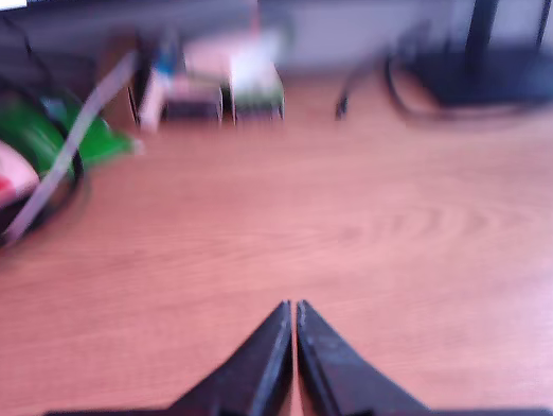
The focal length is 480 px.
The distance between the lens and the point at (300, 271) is 299 mm.
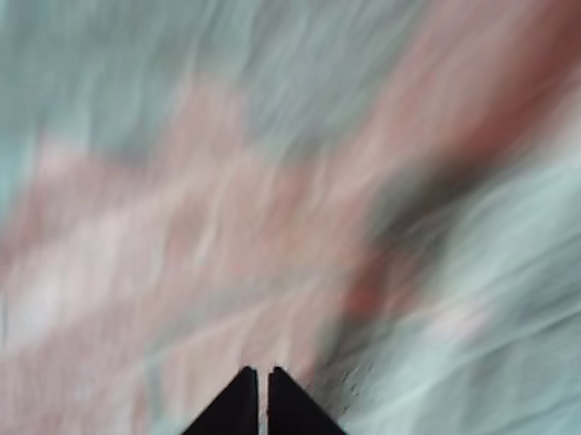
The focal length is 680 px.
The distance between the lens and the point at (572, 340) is 206 mm.
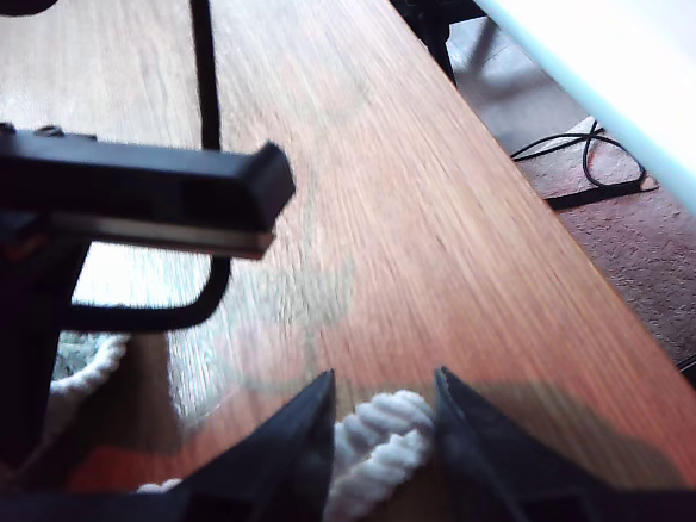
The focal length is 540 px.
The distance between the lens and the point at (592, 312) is 124 mm.
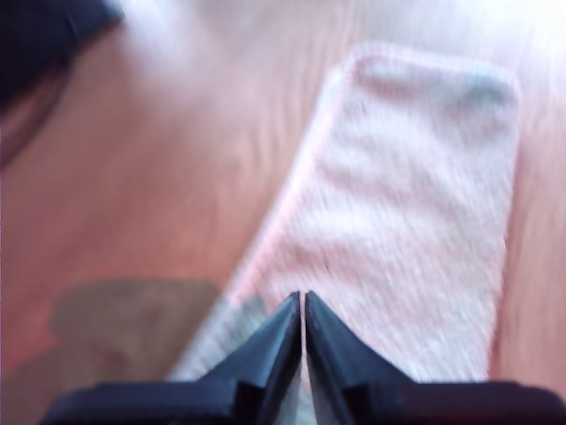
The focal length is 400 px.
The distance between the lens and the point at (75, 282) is 220 mm.
